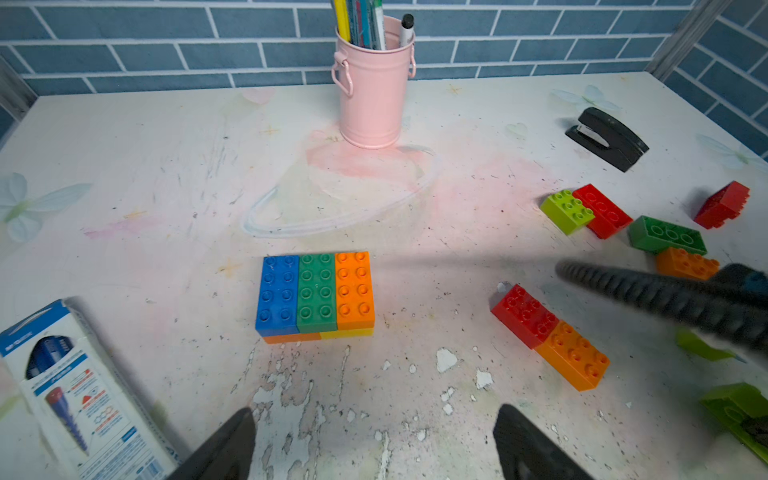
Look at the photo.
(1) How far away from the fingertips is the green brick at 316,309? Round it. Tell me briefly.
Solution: 14 centimetres, roughly.
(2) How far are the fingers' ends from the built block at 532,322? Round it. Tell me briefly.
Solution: About 21 centimetres.
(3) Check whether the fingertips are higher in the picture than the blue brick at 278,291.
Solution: No.
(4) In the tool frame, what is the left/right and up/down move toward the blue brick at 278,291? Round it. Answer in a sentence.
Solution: Go 8 centimetres left and 4 centimetres down.
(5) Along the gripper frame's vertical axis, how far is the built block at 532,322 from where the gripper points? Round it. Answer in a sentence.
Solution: Move 7 centimetres down.
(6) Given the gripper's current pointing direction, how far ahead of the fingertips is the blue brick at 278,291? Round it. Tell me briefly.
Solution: 13 centimetres.
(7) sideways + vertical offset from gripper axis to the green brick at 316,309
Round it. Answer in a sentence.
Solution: You'd move 5 centimetres left and 5 centimetres down.
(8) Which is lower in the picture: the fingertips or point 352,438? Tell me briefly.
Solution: Point 352,438 is lower in the picture.
